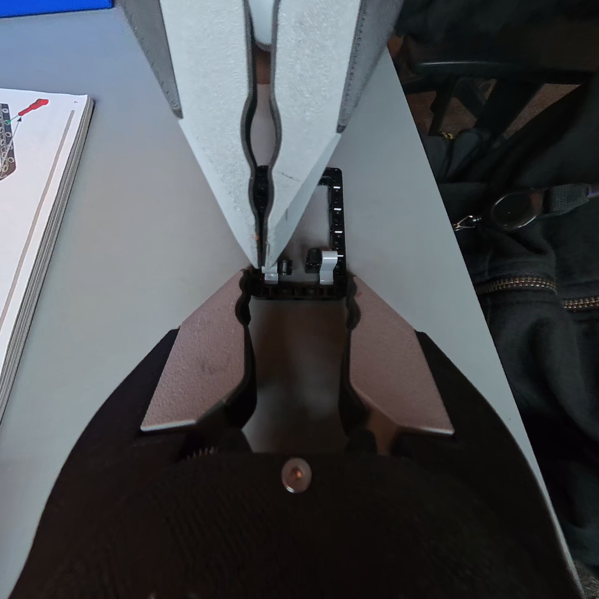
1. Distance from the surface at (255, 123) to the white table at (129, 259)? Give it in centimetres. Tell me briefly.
The distance of the white table at (129, 259) from the surface at (255, 123) is about 12.7 centimetres.
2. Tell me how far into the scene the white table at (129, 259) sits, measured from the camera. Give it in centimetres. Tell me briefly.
The camera sees the white table at (129, 259) at a depth of 15.0 centimetres.
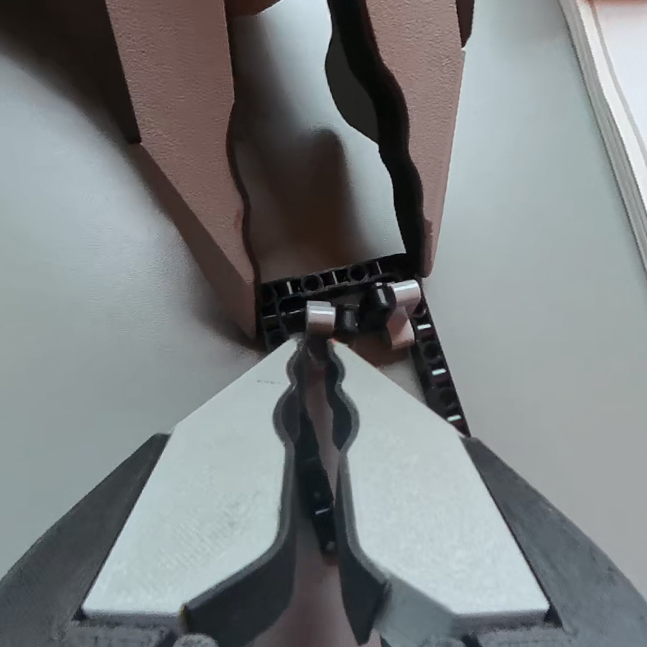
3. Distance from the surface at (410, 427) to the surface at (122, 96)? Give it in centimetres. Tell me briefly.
The distance of the surface at (122, 96) from the surface at (410, 427) is about 9.6 centimetres.
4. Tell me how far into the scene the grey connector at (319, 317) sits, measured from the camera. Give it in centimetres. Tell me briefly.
The camera sees the grey connector at (319, 317) at a depth of 14.3 centimetres.
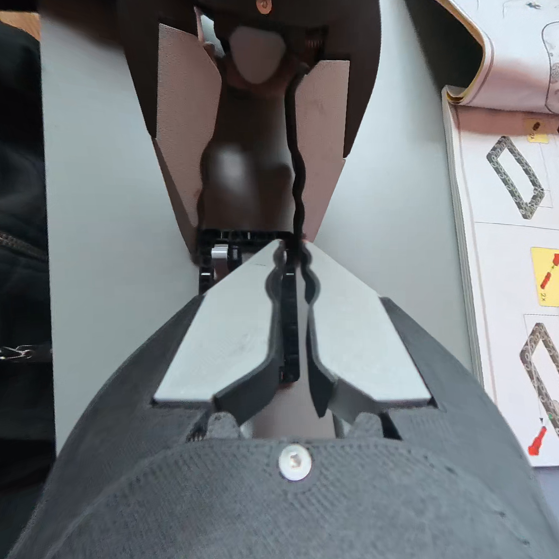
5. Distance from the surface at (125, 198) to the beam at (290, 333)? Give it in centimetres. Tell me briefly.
The distance of the beam at (290, 333) from the surface at (125, 198) is about 12.9 centimetres.
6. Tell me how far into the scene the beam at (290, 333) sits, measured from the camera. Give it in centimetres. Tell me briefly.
The camera sees the beam at (290, 333) at a depth of 16.2 centimetres.
